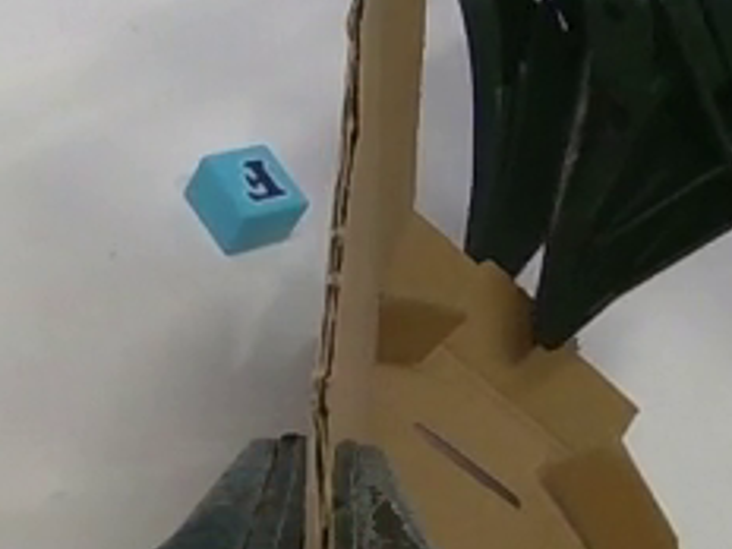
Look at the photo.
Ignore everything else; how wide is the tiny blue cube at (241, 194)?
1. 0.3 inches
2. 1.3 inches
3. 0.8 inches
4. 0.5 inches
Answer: 2
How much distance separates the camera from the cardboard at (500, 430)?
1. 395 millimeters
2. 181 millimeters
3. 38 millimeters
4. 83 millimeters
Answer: 1
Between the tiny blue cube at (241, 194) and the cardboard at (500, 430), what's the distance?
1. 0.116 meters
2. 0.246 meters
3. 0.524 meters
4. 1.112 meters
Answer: 1
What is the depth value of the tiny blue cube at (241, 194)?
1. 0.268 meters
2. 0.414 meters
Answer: 2
